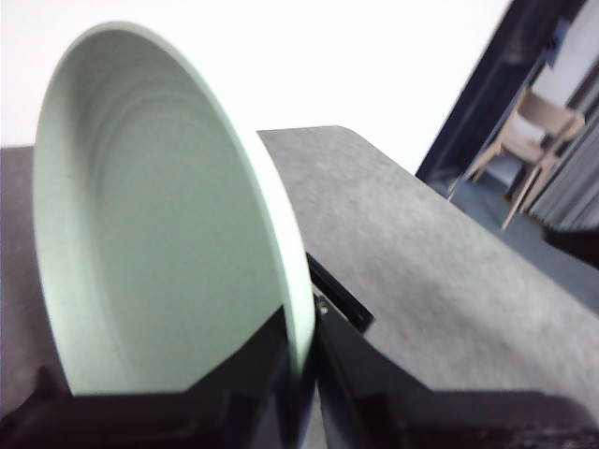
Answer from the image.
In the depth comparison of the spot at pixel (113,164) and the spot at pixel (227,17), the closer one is the spot at pixel (113,164).
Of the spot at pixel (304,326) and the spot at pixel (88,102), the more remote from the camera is the spot at pixel (88,102).
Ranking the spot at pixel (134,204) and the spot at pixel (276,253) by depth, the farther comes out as the spot at pixel (134,204).
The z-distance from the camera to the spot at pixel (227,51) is 0.765 m.
